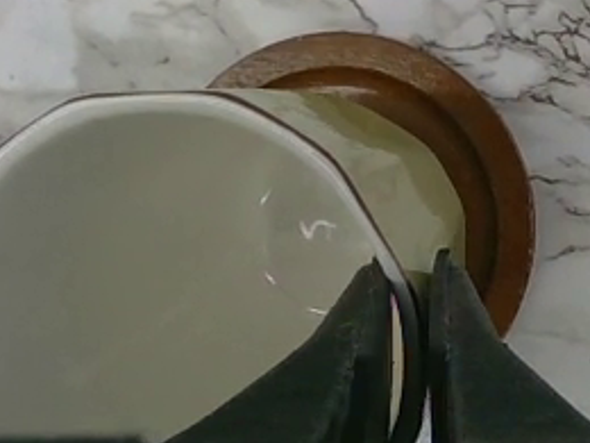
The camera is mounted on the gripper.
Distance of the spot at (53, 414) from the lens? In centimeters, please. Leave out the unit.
17.0
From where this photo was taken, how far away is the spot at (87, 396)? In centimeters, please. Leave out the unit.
17.7
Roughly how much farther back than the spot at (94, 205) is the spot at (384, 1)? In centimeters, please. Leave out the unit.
7.9
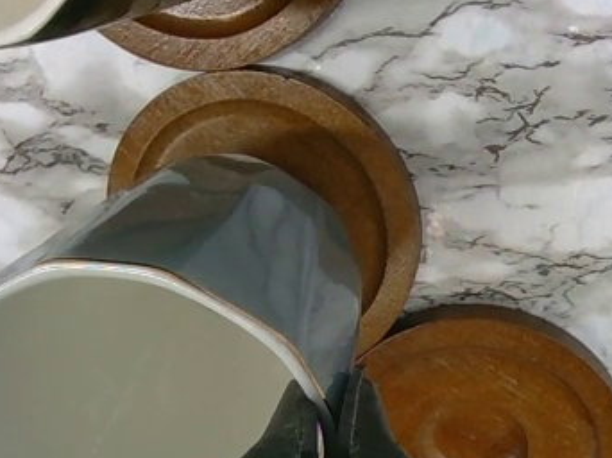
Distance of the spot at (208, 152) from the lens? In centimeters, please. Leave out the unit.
23.5
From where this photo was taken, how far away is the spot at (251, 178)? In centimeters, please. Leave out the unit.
19.8
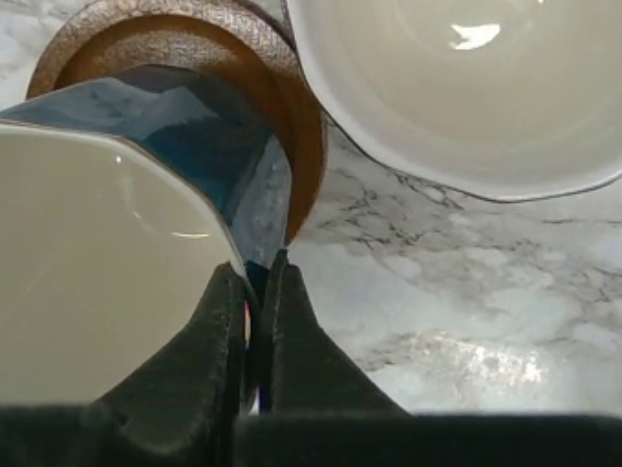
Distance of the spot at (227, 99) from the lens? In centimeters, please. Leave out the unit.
21.3
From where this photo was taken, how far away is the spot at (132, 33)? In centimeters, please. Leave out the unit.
24.0
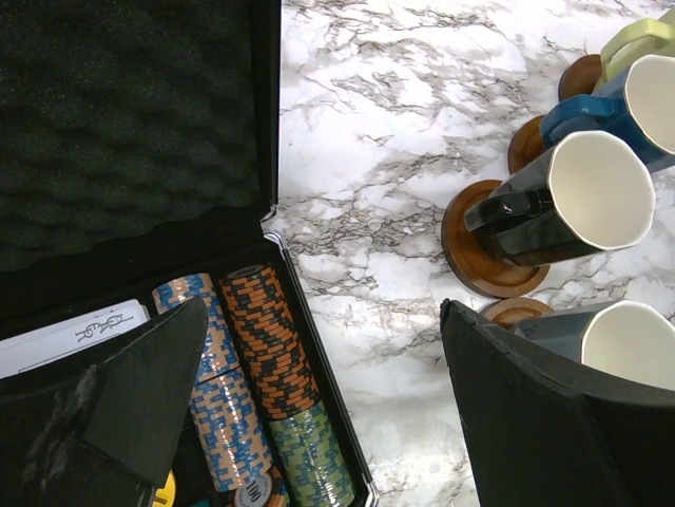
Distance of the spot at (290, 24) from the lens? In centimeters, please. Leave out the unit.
37.9
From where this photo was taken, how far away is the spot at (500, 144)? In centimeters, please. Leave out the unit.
40.6
